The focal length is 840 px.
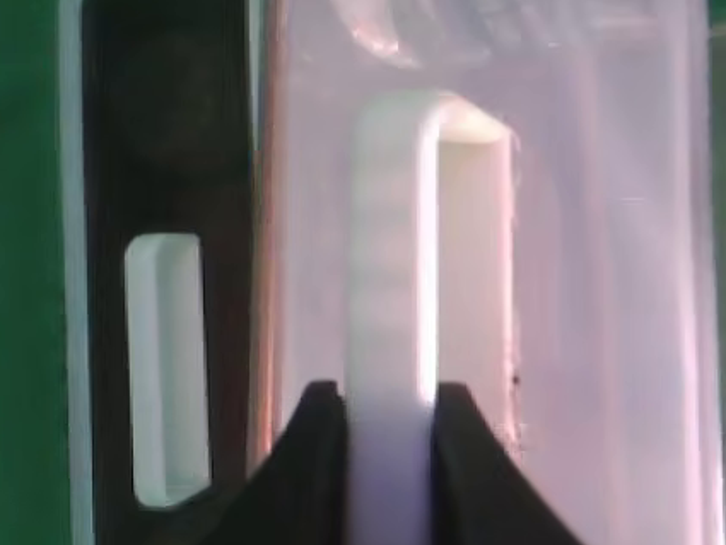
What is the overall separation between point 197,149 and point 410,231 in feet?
0.779

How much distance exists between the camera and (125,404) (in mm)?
335

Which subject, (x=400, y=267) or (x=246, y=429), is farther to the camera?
(x=246, y=429)

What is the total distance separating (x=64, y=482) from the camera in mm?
344

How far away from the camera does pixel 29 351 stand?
0.331m

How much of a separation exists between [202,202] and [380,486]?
23.8cm

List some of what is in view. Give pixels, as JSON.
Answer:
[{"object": "drawer", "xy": [590, 130]}]

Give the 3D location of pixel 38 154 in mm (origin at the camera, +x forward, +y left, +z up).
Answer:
(335, 129, 47)

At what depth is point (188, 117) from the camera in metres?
0.329

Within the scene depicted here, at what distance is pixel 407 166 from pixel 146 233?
24.5 centimetres

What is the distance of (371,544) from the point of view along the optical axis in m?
0.101

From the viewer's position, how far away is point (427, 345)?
0.338 ft

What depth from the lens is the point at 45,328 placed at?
0.337m

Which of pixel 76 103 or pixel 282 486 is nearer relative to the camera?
pixel 282 486

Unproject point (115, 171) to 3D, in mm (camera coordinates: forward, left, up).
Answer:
(341, 100, 41)

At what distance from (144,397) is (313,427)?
0.208 m

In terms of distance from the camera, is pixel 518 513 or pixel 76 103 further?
pixel 76 103

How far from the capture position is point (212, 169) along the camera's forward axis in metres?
0.324
